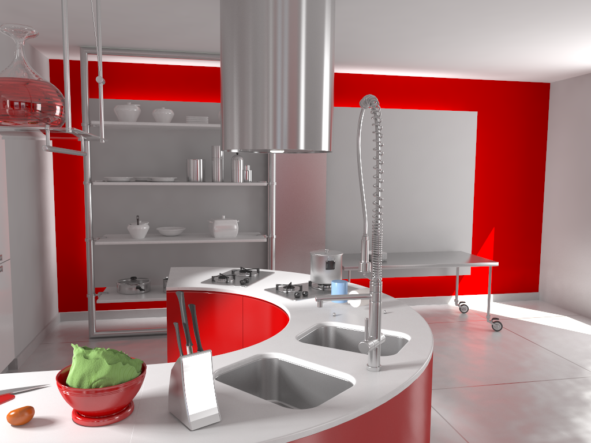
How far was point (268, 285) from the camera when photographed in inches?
117

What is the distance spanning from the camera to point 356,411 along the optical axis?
1419 millimetres

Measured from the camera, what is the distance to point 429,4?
3.26 meters

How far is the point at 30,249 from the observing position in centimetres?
433

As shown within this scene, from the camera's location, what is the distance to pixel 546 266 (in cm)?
612

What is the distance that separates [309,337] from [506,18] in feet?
8.93

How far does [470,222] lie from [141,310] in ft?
12.1

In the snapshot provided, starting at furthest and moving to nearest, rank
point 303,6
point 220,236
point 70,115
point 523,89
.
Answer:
1. point 523,89
2. point 220,236
3. point 303,6
4. point 70,115

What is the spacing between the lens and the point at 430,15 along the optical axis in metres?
3.48

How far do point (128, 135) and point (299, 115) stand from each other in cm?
277

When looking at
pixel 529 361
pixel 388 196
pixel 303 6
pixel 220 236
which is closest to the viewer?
pixel 303 6

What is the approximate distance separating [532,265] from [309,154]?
3.18 meters

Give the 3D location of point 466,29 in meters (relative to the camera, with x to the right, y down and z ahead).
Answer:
(1.27, -1.43, 3.82)

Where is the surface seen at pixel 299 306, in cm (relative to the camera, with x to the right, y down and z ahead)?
(2, 42, 251)

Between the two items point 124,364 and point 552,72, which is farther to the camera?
point 552,72

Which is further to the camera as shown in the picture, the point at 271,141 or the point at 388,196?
the point at 388,196

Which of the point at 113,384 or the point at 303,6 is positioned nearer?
the point at 113,384

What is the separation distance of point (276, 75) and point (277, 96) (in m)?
0.10

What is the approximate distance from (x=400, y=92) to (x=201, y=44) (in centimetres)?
238

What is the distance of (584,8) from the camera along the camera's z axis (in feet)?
10.8

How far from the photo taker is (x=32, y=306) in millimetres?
4357

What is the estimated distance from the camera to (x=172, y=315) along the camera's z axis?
9.57 feet

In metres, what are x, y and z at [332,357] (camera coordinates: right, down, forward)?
(0.13, 0.48, 1.82)
